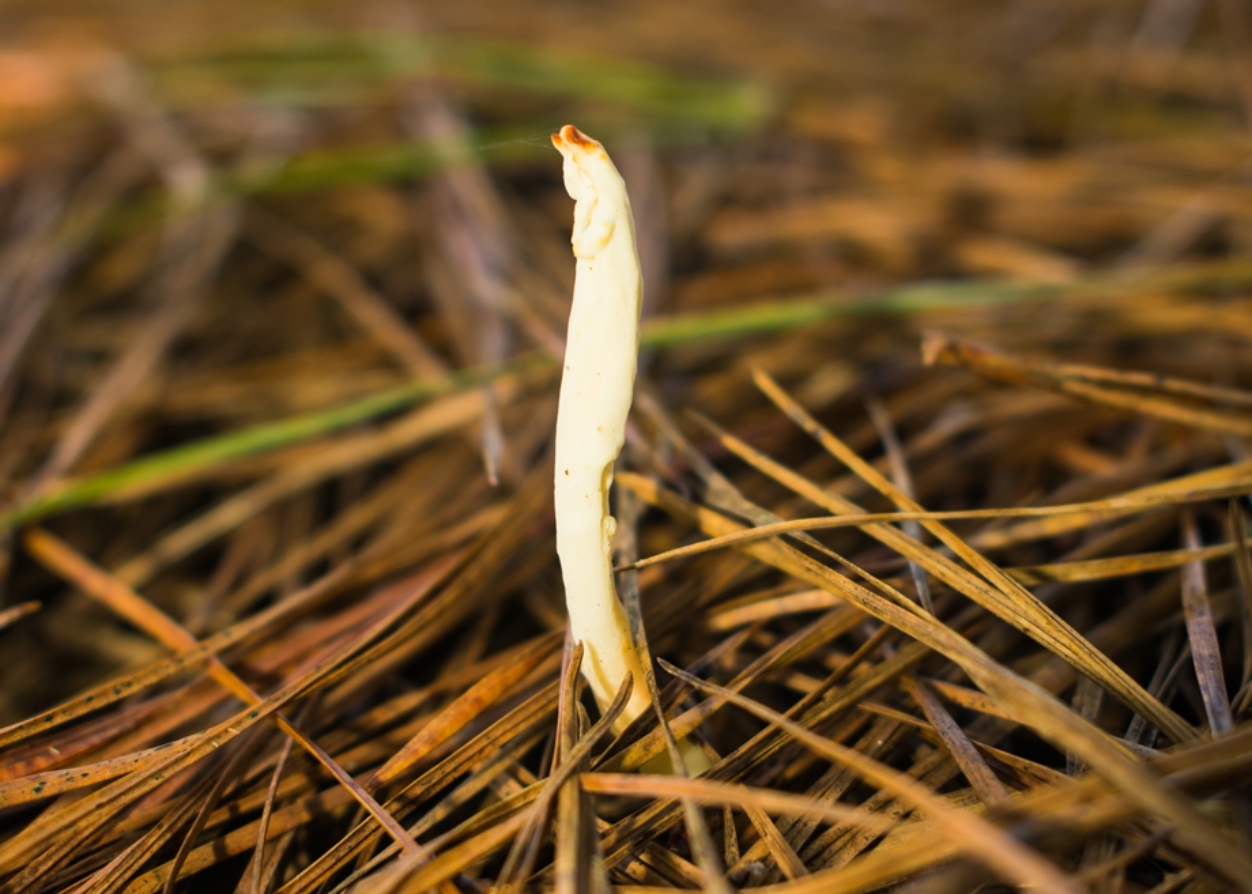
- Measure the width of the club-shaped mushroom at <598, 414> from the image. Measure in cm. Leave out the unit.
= 0.5
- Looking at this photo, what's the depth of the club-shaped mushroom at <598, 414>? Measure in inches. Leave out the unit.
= 3.5
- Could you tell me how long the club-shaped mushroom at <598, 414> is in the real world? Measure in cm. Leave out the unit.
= 4.3
